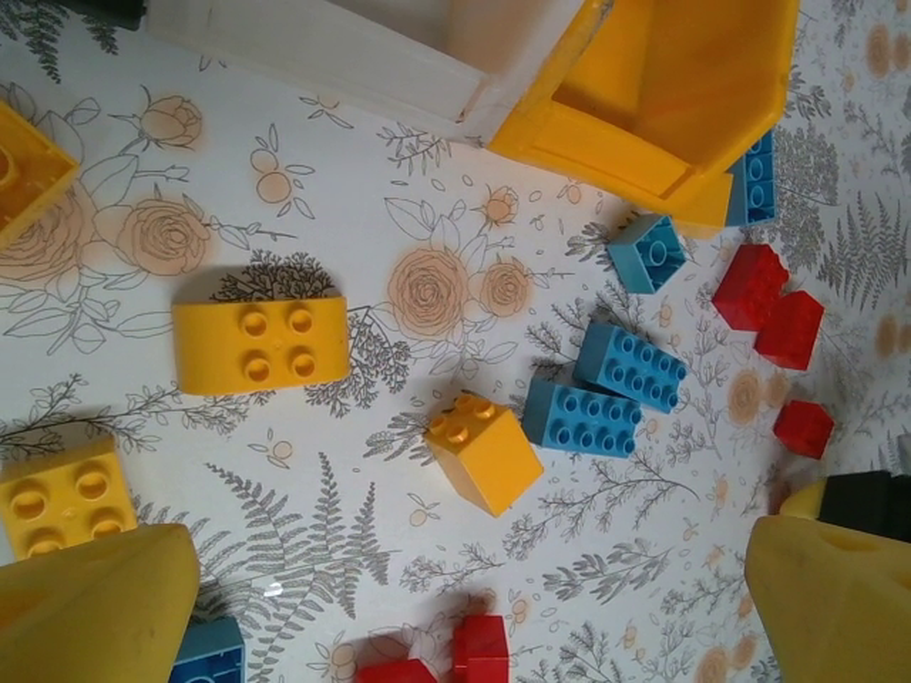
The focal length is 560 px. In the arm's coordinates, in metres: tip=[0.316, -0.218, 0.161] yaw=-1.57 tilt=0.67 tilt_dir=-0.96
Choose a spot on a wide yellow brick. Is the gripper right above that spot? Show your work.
Wide yellow brick: at (264, 346)
Going straight down, the gripper lands at: (265, 408)
Offset right in the picture ≈ -0.003 m
Offset up in the picture ≈ 0.026 m
Picture right, in the arm's axes = (cos(yaw), sin(yaw)) = (cos(-1.57), sin(-1.57)) = (0.001, -1.000)
Picture up, in the arm's axes = (-sin(yaw), cos(yaw)) = (1.000, 0.001)
Move = offset right * picture right + offset up * picture up = -0.003 * (0.001, -1.000) + 0.026 * (1.000, 0.001) = (0.026, 0.003) m
Goal = tip + move = (0.316, -0.218) + (0.026, 0.003) = (0.342, -0.215) m
Length of the move = sqrt(0.026^2 + 0.003^2) = 0.026 m
Lined up (within 0.02 m)? 0.026 >= 0.02, so no
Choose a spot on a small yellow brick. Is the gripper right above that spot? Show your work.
Small yellow brick: at (484, 450)
Going straight down, the gripper lands at: (265, 408)
Offset right in the picture ≈ 0.082 m
Offset up in the picture ≈ -0.023 m
Picture right, in the arm's axes = (cos(yaw), sin(yaw)) = (cos(-1.57), sin(-1.57)) = (0.001, -1.000)
Picture up, in the arm's axes = (-sin(yaw), cos(yaw)) = (1.000, 0.001)
Move = offset right * picture right + offset up * picture up = 0.082 * (0.001, -1.000) + (-0.023) * (1.000, 0.001) = (-0.023, -0.082) m
Goal = tip + move = (0.316, -0.218) + (-0.023, -0.082) = (0.293, -0.300) m
Length of the move = sqrt((-0.023)^2 + (-0.082)^2) = 0.085 m
Lined up (within 0.02 m)? 0.085 >= 0.02, so no
